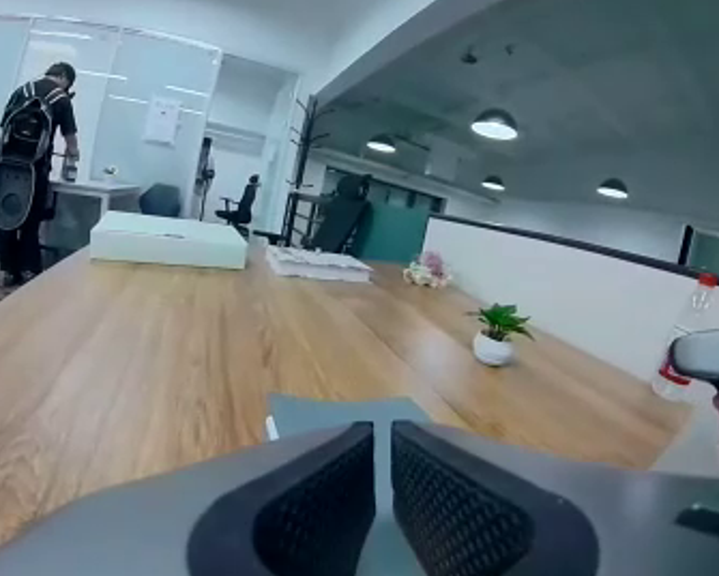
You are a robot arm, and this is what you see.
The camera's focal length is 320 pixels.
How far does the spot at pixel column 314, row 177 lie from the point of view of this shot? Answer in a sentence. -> It's about 5.82 m away.
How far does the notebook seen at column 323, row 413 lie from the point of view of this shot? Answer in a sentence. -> It's about 0.27 m away.
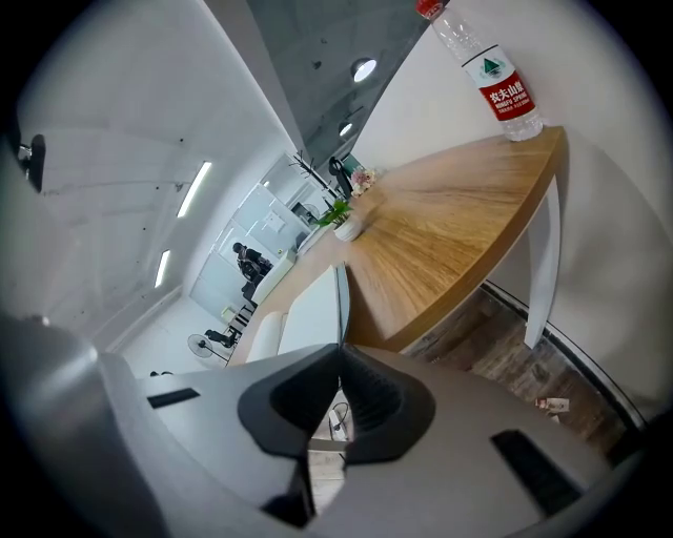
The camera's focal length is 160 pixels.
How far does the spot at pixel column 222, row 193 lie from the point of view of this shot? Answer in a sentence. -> It's about 3.07 m away.
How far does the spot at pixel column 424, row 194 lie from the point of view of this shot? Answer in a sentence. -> It's about 0.23 m away.
